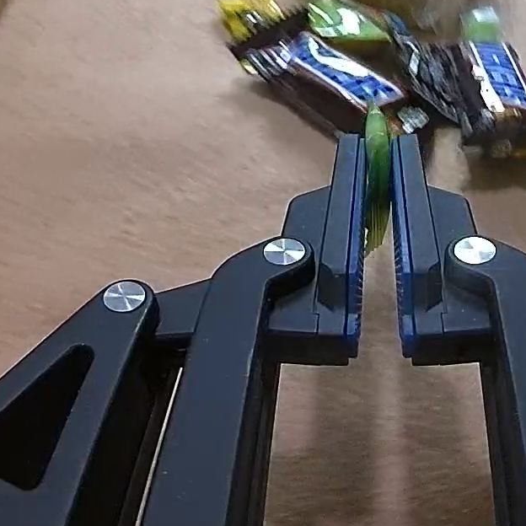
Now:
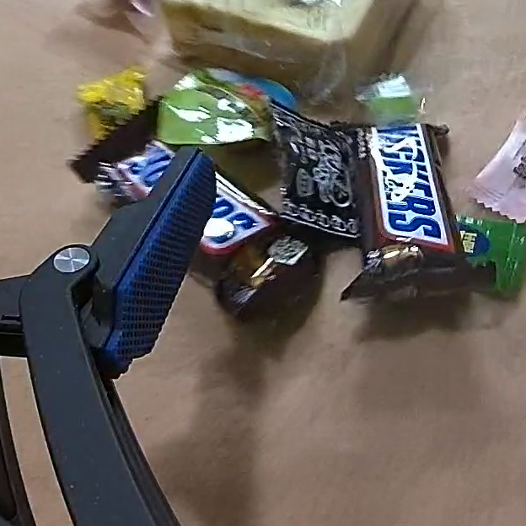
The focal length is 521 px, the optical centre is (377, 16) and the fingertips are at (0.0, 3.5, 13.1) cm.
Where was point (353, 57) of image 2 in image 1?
out of view
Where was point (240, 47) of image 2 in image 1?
out of view
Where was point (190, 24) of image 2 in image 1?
out of view
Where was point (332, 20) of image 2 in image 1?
out of view
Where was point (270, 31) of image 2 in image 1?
out of view
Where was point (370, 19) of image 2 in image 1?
out of view
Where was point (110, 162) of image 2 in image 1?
[261, 48]
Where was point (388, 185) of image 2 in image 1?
[490, 73]
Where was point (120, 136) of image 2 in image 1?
[266, 33]
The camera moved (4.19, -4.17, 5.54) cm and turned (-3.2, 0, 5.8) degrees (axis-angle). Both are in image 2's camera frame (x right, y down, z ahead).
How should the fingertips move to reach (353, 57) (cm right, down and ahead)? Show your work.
Match in image 1: out of view, so can't triangulate
Depth ~ 19.4 cm
Right of the camera = (x - centre x) * depth / focal length = (353 - 377) * 19.4 / 521 = -0.9 cm
Down from the camera = (y - centre y) * depth / focal length = (57 - 16) * 19.4 / 521 = 1.5 cm
Offset = (right, down, depth) - fingertips = (-0.9, 1.5, 19.4) - (0.0, 3.5, 13.1) = (-0.9, -2.0, 6.3) cm
Is that point where the fingertips would close? no
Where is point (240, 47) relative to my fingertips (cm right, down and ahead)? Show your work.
Match in image 1: out of view, so can't triangulate
Depth ~ 19.0 cm
Right of the camera = (x - centre x) * depth / focal length = (240 - 377) * 19.0 / 521 = -5.0 cm
Down from the camera = (y - centre y) * depth / focal length = (47 - 16) * 19.0 / 521 = 1.1 cm
Offset = (right, down, depth) - fingertips = (-5.0, 1.1, 19.0) - (0.0, 3.5, 13.1) = (-5.0, -2.4, 5.9) cm
Is that point where the fingertips would close? no
